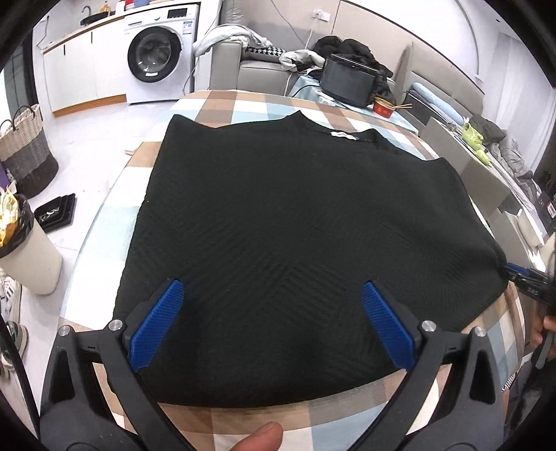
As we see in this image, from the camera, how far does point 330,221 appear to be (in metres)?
0.226

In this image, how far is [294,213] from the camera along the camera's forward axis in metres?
0.224

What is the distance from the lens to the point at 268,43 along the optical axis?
136.8 centimetres

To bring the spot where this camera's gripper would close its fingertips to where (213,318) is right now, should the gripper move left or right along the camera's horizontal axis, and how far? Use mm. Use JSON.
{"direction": "left", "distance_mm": 40}

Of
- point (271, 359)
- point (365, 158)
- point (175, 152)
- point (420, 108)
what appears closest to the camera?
point (271, 359)

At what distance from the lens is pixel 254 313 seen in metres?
0.148

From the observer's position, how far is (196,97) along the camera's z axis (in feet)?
1.472

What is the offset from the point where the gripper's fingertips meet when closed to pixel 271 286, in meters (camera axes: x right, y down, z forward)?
(0.000, 0.018, 0.036)

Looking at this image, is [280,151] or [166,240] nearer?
[166,240]

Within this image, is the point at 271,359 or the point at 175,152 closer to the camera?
the point at 271,359

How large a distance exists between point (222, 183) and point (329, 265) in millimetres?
140

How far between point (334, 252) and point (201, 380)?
159mm

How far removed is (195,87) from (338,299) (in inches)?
80.53

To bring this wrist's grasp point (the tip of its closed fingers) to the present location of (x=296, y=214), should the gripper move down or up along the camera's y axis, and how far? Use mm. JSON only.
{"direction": "up", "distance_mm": 41}

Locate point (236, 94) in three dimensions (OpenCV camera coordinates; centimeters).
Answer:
(-9.0, -32.9, 49.3)

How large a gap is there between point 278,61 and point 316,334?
1.930m

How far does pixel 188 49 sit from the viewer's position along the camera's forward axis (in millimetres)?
1277

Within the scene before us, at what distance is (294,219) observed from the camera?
218 mm

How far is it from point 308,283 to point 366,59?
1679 mm

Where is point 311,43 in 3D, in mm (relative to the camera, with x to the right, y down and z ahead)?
(415, -1835, 1653)

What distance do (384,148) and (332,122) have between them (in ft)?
0.439

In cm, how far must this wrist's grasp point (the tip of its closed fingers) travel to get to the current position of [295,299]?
4.8

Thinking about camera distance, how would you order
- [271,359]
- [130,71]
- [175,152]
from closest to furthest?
[271,359]
[175,152]
[130,71]

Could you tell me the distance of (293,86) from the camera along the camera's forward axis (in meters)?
1.373

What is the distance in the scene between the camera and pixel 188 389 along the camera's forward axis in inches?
3.88

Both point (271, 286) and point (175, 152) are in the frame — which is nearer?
point (271, 286)

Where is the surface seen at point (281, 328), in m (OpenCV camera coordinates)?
(0.008, 0.079, 0.143)
